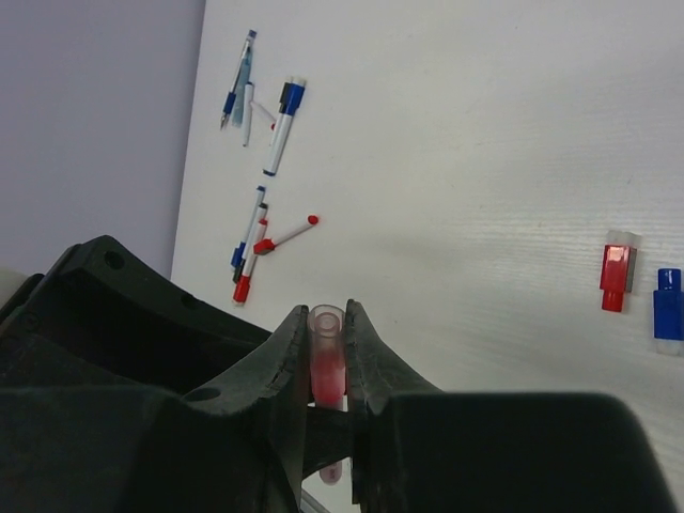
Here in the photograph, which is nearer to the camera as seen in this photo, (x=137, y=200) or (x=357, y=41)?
(x=357, y=41)

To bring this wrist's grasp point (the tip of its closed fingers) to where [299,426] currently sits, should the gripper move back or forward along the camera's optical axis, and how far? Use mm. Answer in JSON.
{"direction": "back", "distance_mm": 48}

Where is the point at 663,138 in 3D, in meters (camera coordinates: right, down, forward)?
(0.156, -0.059, 0.203)

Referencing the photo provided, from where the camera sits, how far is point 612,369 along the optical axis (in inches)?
8.27

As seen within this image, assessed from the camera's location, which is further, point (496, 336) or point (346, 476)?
point (346, 476)

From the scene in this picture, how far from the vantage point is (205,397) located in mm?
71

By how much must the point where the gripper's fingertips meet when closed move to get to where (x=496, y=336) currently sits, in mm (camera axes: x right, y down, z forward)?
(99, 28, 111)

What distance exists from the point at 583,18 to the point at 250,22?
1.536 ft

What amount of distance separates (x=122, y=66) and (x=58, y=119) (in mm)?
124

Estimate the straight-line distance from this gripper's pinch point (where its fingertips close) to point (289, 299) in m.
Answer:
0.295

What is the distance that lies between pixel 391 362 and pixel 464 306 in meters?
0.203

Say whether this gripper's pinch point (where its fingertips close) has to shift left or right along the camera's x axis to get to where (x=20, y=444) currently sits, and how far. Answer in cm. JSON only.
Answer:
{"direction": "left", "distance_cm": 1.9}

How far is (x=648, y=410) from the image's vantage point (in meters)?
0.198

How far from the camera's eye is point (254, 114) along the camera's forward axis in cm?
54.2

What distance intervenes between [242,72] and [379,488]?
0.606 metres

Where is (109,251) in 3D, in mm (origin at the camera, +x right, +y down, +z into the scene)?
(-89, -3, 158)

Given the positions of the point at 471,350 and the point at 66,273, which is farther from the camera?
the point at 471,350

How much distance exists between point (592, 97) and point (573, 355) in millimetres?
141

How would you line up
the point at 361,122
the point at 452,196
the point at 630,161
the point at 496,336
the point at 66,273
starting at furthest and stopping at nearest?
the point at 361,122 → the point at 452,196 → the point at 496,336 → the point at 630,161 → the point at 66,273

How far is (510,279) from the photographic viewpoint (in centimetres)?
25.7

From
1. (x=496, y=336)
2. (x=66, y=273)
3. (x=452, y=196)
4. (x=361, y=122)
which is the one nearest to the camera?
(x=66, y=273)

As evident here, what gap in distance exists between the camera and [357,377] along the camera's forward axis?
8.2 cm

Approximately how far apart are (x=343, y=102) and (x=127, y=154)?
1.387 ft

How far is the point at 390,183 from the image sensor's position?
0.343 meters

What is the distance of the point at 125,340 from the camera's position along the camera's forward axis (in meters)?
0.156

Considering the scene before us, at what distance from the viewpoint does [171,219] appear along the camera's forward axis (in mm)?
710

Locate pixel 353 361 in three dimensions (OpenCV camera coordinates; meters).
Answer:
(0.002, 0.022, 0.091)
